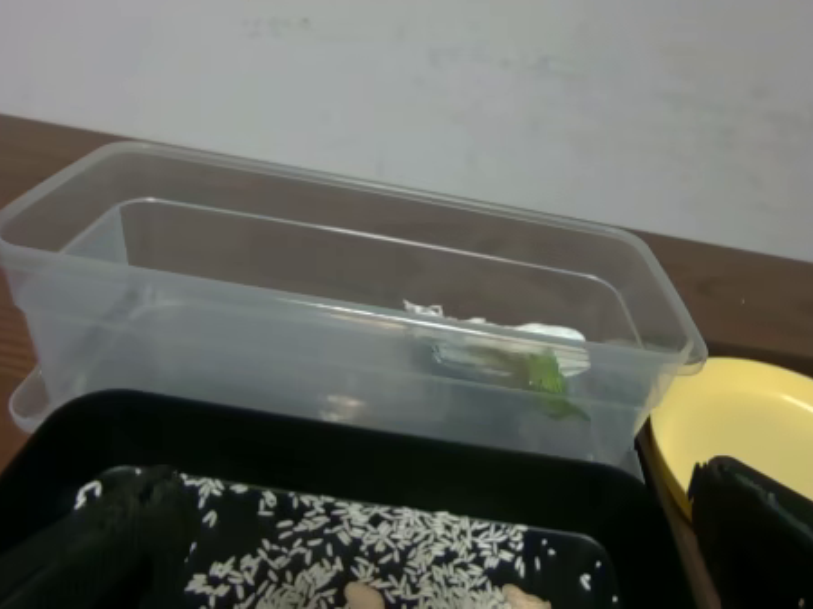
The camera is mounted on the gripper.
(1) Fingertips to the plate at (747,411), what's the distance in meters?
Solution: around 0.357 m
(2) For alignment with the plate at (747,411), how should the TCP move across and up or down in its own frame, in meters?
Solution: right: 0.204 m and down: 0.171 m
